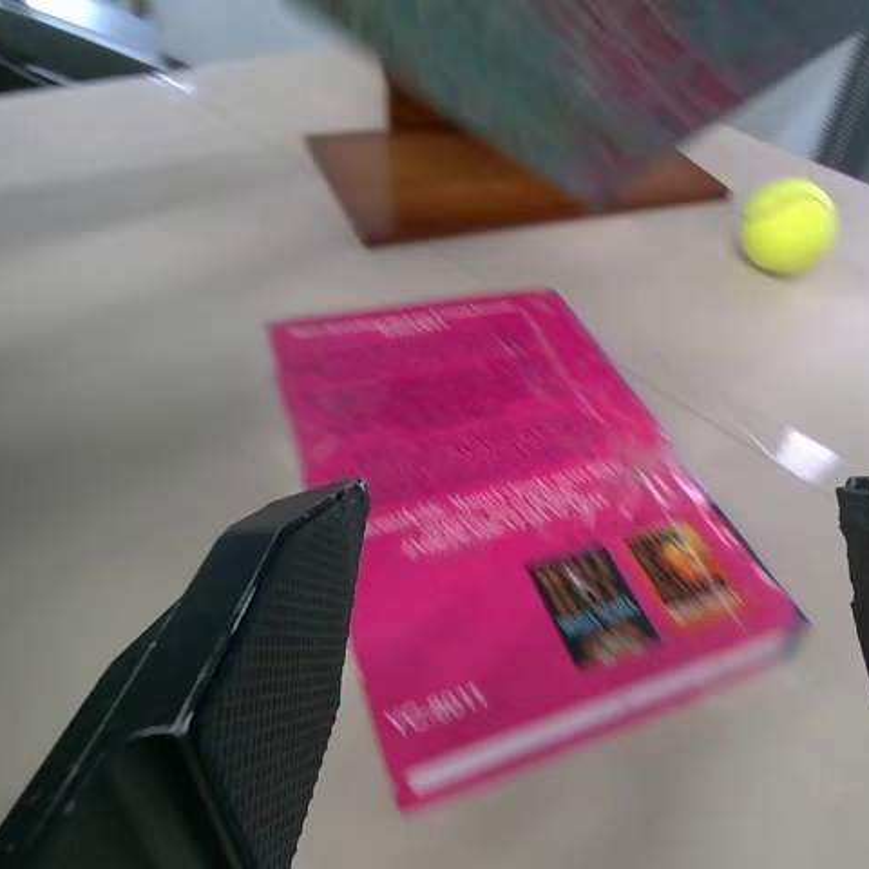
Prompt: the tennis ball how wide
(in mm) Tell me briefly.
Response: Probably around 61 millimetres.

